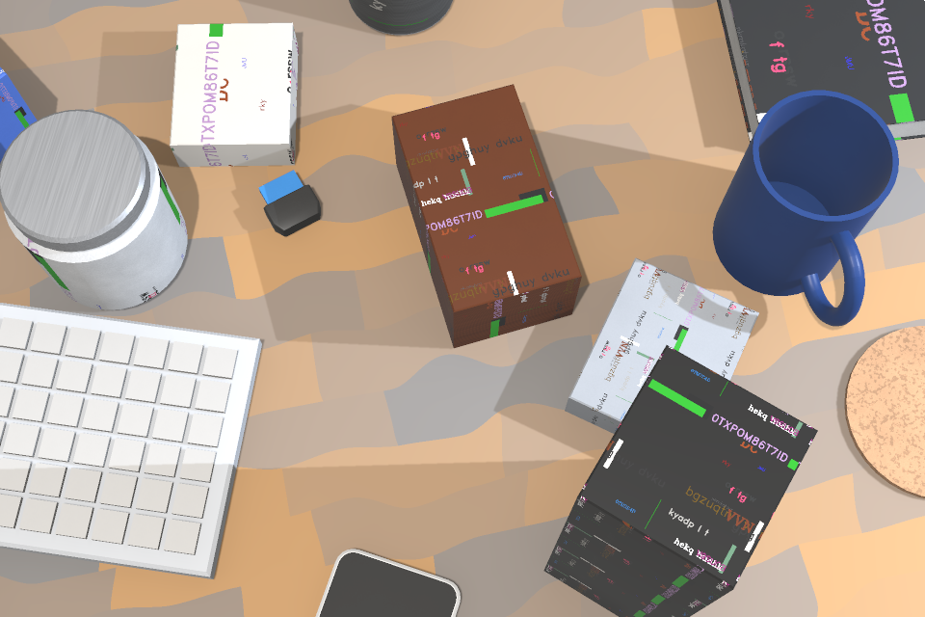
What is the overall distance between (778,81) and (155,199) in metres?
0.359

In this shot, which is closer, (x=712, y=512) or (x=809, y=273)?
(x=712, y=512)

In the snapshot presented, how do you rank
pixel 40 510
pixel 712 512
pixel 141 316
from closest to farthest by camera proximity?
pixel 712 512 < pixel 40 510 < pixel 141 316

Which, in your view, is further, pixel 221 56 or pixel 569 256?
pixel 221 56

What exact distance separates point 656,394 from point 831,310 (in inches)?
8.44

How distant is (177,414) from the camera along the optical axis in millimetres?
680

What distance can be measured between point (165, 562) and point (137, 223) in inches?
6.86

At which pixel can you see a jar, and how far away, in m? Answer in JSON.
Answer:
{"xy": [92, 209], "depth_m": 0.632}

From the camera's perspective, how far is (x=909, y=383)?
0.701 metres

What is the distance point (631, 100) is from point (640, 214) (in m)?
0.074

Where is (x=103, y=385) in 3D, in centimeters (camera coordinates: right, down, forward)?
(-19.2, 4.1, 68.5)

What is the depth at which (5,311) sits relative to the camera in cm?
70.2

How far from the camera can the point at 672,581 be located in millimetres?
518

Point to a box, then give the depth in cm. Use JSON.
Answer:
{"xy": [643, 335], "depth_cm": 68.4}

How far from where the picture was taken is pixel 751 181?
2.112 feet

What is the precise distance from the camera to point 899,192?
744 mm

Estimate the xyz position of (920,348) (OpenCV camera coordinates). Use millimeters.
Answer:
(254, 22, 708)

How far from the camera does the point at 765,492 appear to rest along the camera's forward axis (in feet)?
1.583

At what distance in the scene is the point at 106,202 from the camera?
0.634 metres
